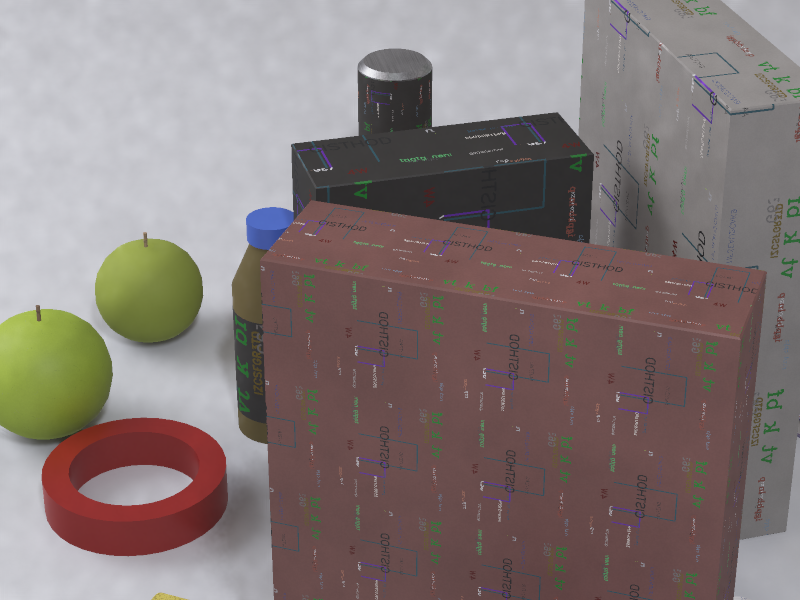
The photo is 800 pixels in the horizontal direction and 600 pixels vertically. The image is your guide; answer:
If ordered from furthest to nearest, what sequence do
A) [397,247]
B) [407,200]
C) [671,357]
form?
[407,200], [397,247], [671,357]

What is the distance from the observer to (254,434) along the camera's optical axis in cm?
122.0

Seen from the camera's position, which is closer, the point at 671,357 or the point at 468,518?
the point at 671,357

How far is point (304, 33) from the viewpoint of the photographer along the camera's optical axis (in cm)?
180.7

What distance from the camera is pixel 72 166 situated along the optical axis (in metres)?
1.564

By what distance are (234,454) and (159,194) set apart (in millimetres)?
367

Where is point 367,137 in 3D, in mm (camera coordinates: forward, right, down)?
(1115, -18, -92)

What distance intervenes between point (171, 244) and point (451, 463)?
1.686 feet

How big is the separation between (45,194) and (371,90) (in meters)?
0.290

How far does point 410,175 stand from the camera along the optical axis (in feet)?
3.519

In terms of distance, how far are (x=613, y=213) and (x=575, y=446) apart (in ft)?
1.236

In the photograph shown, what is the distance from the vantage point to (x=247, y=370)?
47.22 inches

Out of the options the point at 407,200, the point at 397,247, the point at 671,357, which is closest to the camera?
the point at 671,357

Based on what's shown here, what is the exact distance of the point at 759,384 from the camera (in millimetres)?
1081

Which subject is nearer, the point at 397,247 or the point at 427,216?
the point at 397,247

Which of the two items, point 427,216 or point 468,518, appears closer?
point 468,518

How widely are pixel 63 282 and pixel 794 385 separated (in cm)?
55.4

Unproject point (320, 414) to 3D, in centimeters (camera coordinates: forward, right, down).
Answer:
(85.5, -3.4, 4.9)

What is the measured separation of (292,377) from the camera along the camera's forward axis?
850mm

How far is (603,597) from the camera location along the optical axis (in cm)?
85.1

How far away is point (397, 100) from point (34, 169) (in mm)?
334

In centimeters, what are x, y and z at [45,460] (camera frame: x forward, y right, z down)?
(116.1, -20.8, 9.4)

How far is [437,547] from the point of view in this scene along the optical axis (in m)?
0.868
